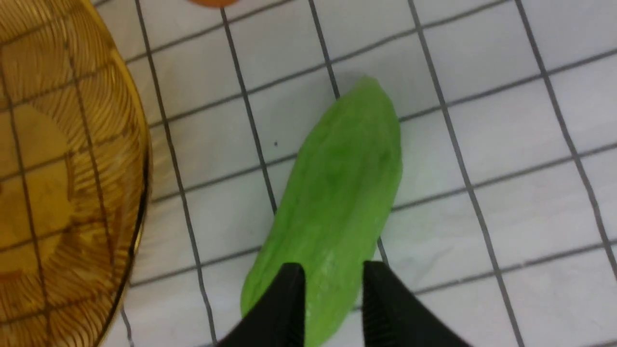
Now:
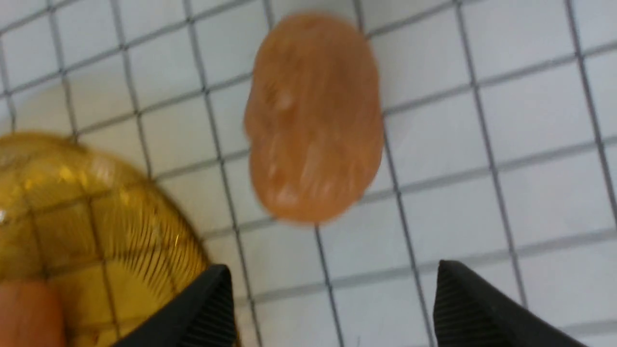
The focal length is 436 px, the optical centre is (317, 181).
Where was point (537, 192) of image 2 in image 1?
out of view
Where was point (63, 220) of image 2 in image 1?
out of view
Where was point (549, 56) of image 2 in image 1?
out of view
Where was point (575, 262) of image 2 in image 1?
[475, 45]
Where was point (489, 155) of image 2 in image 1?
out of view
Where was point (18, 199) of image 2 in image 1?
out of view
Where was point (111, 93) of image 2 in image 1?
out of view
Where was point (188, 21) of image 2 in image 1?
out of view
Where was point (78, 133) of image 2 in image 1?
out of view
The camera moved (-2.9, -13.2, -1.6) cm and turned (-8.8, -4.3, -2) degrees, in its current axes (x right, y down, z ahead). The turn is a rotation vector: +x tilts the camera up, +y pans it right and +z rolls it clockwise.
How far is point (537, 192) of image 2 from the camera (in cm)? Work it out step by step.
Same point in image 1: out of view, so can't triangulate
Estimated depth ≈ 21.2 cm
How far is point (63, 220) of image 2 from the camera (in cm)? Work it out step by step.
Same point in image 1: out of view, so can't triangulate
Estimated depth ≈ 27.5 cm
